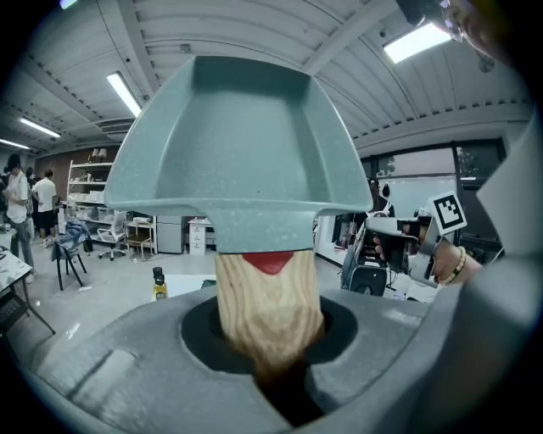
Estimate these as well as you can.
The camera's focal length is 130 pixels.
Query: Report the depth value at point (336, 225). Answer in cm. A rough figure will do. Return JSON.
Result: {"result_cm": 333}
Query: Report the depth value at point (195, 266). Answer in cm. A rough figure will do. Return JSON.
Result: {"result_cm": 212}
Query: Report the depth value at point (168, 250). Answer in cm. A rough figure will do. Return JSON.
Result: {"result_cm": 232}
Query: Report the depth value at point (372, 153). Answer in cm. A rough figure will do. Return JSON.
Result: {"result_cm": 236}
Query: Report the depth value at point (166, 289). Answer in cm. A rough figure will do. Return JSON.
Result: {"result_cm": 38}
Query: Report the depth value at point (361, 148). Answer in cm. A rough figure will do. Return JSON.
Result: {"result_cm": 231}
